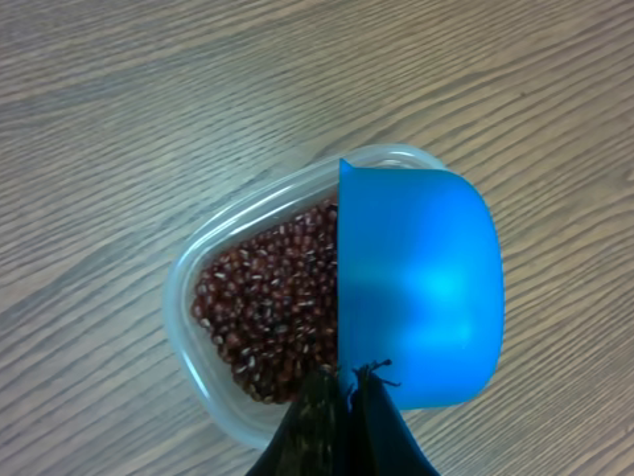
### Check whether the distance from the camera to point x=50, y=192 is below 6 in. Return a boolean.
false

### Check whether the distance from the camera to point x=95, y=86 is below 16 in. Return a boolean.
true

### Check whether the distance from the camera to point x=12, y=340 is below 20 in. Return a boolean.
true

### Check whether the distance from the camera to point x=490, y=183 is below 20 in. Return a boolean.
true

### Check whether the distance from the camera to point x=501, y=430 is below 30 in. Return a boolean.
true

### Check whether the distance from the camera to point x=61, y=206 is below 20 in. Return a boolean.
true

